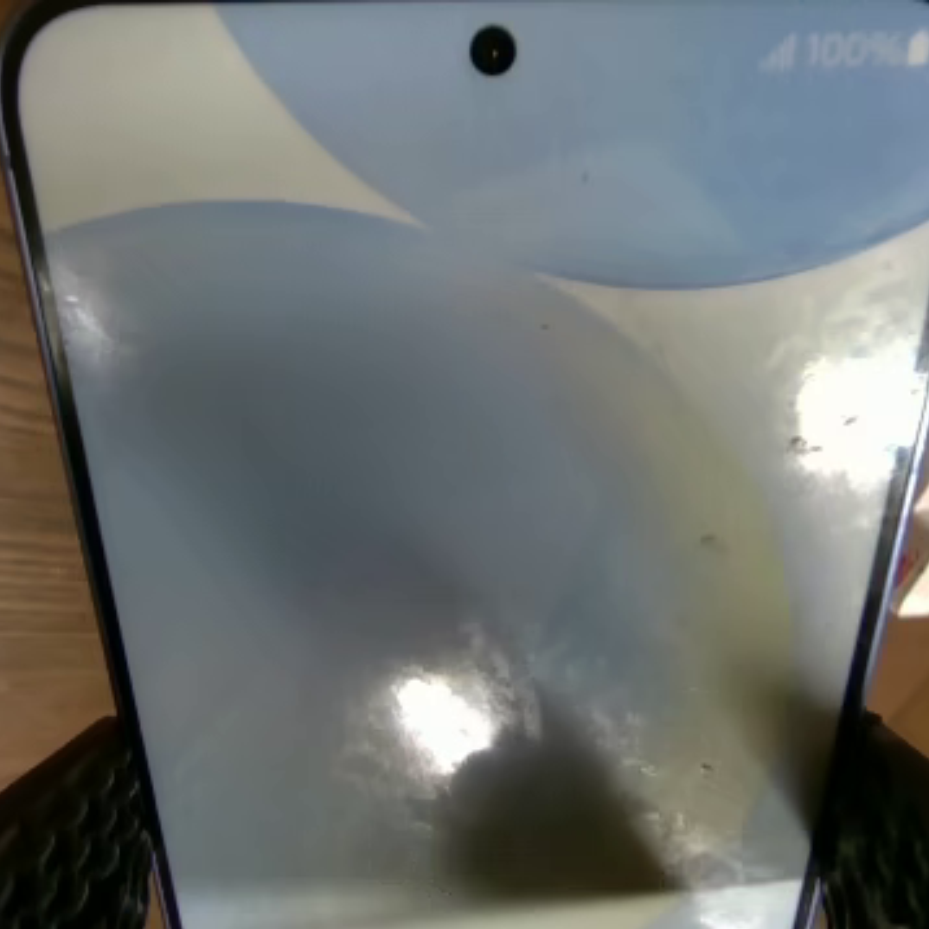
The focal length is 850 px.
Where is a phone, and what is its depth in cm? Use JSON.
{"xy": [494, 263], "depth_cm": 6.8}
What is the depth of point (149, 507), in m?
0.076
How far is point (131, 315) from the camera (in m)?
0.070
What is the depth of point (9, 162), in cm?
6.6
